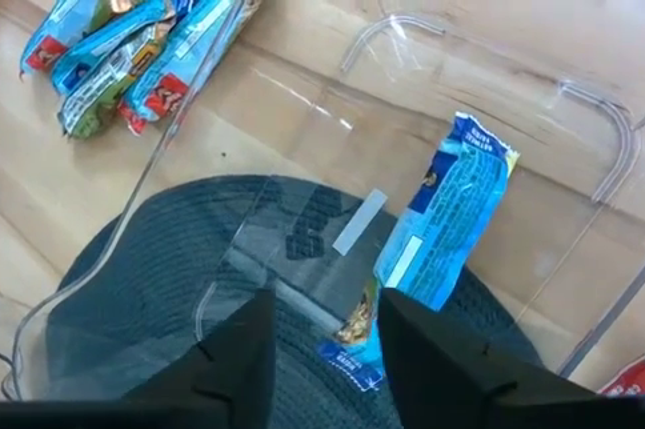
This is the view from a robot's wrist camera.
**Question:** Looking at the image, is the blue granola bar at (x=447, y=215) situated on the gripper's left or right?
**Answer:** Right.

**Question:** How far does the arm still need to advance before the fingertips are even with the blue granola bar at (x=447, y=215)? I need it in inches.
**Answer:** 3.3 in.

